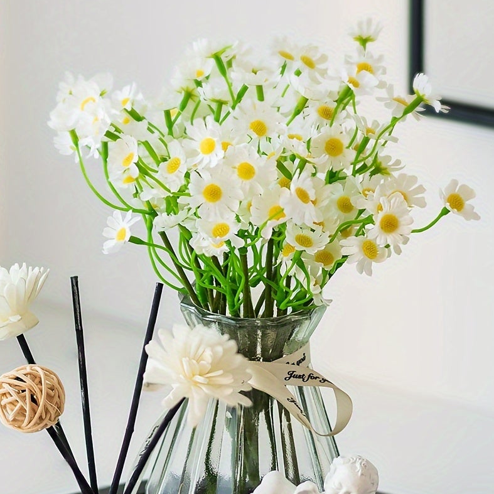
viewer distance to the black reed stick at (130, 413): 1.28 m
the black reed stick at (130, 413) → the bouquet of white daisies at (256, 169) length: 0.15 m
